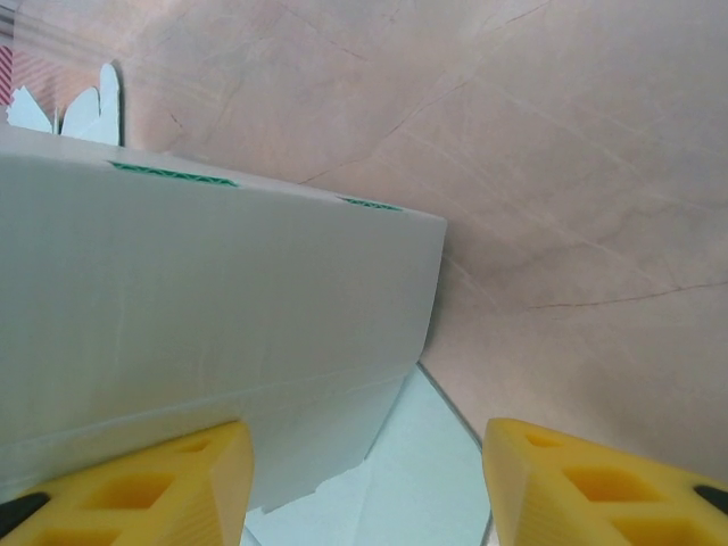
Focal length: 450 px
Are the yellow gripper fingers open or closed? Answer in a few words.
Open, spread apart
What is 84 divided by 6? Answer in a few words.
14
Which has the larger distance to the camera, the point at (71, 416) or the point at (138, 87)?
The point at (138, 87) is further away.
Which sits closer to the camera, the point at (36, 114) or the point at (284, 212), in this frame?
The point at (284, 212), it seems.
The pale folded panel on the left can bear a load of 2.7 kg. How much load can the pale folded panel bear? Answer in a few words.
2.7 kg
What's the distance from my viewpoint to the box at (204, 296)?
74 millimeters from the camera.
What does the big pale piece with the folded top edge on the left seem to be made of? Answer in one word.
Cardboard
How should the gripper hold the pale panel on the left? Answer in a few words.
Gently, without crushing it
